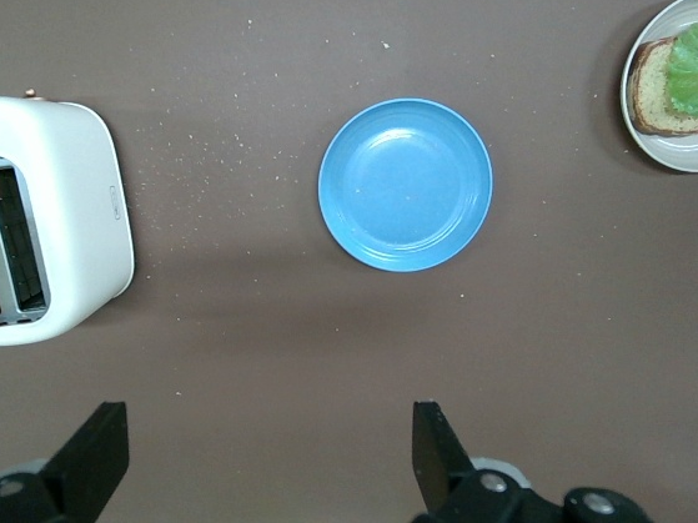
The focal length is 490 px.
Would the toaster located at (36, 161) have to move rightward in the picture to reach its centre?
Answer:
yes
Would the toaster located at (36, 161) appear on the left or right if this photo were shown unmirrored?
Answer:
left
